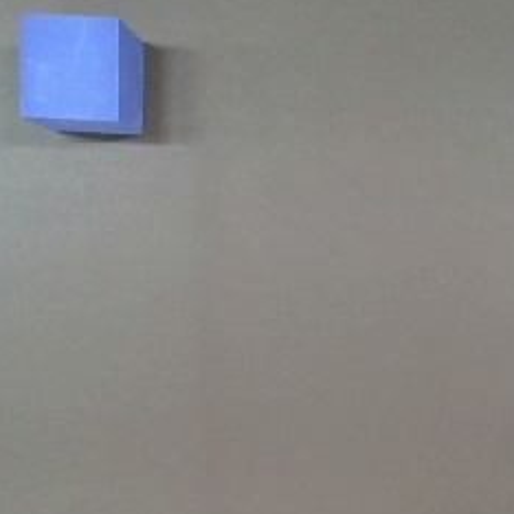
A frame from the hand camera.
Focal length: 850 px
(1) The blue block width? Answer in centimetres. Use a full sentence.
Solution: The real width of the blue block is roughly 7.5 centimetres.
(2) What is the distance between the camera and the blue block? Answer in centimetres. Use a full sentence.
Solution: The camera sees the blue block at a depth of 50.1 centimetres.
